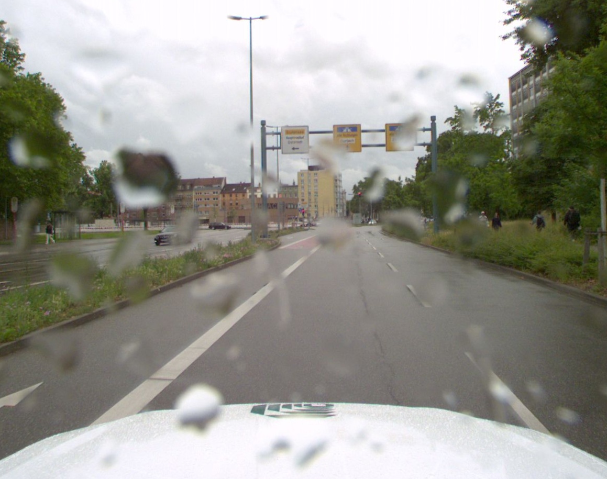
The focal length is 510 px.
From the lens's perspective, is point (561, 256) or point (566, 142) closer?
point (566, 142)

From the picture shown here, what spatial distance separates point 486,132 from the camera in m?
60.2

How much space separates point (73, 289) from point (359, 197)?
72155 mm

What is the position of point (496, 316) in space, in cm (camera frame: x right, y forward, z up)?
(292, 791, -114)

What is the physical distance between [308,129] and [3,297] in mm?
25100

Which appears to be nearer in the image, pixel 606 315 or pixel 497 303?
pixel 606 315

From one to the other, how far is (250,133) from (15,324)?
21377 mm

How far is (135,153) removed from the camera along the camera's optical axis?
67.9m

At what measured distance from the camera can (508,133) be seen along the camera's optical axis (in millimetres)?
61374

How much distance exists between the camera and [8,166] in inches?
1440

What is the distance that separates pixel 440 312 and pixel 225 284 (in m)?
5.18

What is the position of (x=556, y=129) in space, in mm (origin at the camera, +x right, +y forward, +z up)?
(5332, 10812, 2313)

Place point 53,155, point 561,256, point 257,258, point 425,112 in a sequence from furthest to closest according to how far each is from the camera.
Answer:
point 53,155
point 425,112
point 257,258
point 561,256

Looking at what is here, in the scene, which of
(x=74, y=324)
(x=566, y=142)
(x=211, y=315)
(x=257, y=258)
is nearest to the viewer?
(x=74, y=324)

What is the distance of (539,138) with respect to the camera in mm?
11128

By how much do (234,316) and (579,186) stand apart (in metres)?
28.0

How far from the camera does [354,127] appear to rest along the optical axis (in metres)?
31.7

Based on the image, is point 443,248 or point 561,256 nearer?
point 561,256

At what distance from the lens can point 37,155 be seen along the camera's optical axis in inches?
1559

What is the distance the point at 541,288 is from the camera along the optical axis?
1079cm

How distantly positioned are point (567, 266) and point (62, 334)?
33.3 ft

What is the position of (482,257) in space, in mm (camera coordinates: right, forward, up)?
(6021, 17542, -564)

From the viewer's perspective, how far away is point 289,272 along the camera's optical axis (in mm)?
14259
